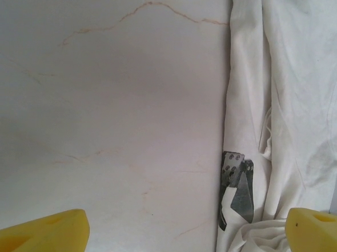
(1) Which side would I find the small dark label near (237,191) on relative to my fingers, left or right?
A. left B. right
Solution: B
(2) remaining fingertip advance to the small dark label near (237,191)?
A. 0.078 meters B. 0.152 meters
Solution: A
